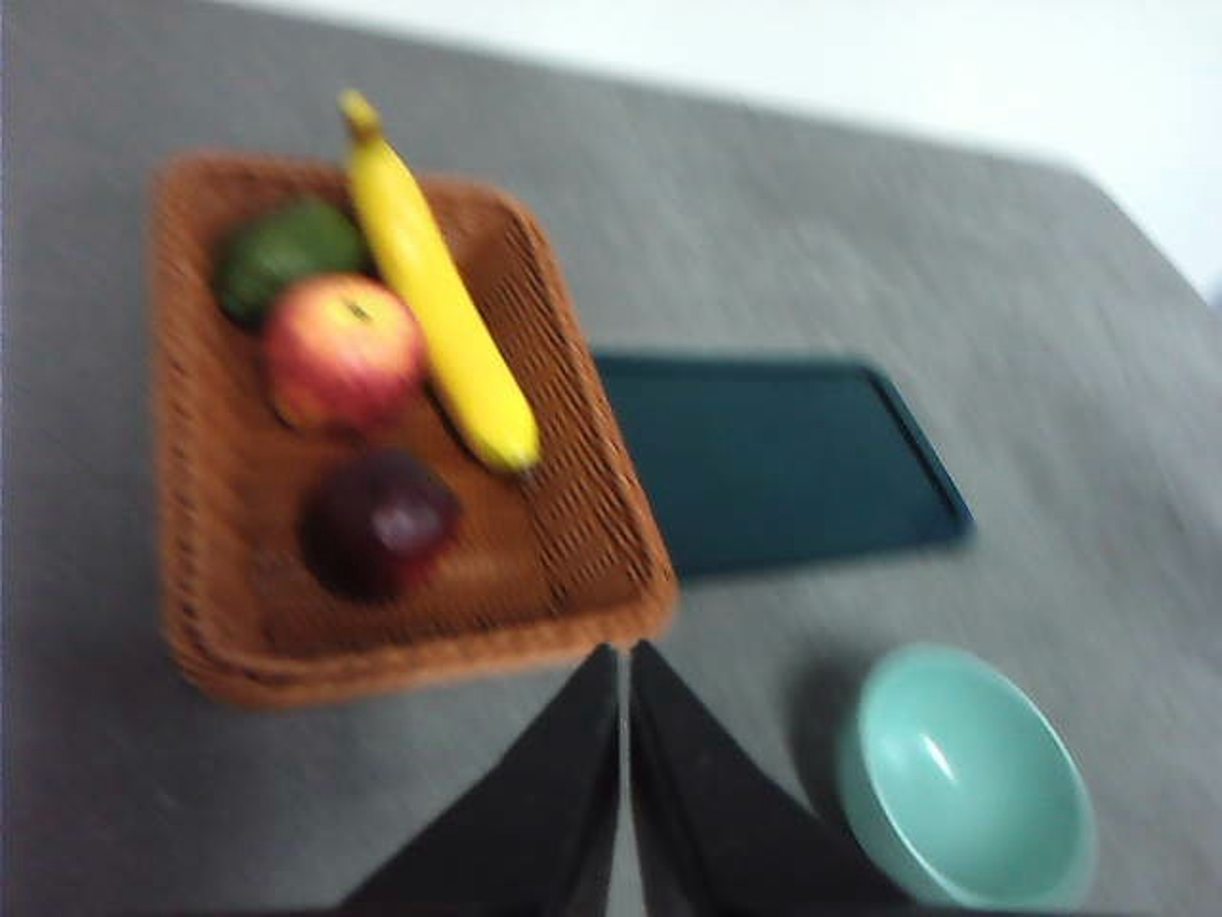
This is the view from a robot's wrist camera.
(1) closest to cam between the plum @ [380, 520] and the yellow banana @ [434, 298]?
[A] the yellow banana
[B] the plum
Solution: B
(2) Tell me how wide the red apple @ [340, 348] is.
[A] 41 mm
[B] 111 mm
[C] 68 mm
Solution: C
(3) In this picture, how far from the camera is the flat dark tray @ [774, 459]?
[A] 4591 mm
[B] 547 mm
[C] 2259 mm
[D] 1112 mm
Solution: B
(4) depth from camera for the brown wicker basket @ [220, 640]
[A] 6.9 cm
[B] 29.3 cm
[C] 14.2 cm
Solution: B
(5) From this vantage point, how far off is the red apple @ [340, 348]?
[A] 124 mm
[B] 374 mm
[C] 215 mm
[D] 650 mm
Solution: B
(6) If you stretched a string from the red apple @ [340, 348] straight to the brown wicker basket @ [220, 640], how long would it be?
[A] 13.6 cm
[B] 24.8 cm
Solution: A
